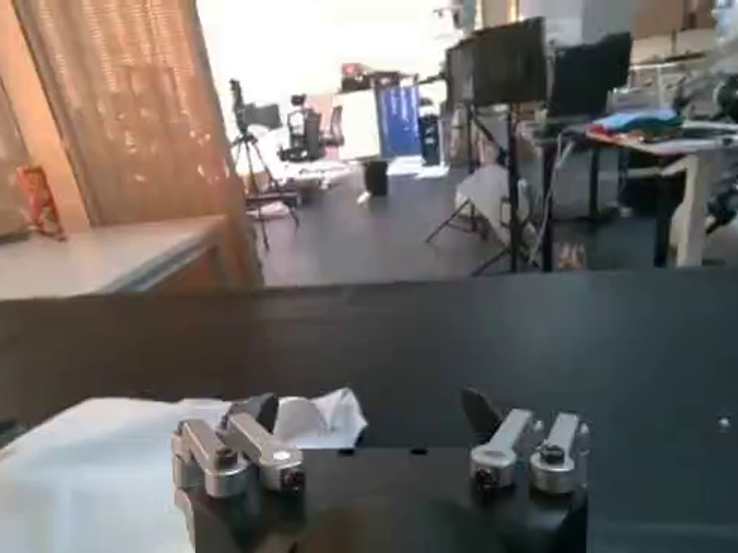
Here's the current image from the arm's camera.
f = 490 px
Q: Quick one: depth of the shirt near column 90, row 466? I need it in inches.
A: 14.7 in
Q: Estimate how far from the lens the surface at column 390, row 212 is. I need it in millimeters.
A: 4581 mm
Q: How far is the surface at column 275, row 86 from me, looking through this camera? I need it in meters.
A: 6.596 m
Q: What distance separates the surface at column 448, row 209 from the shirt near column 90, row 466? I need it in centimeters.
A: 419.5 cm
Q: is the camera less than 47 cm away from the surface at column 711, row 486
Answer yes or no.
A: yes
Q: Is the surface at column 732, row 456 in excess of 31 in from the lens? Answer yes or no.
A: no
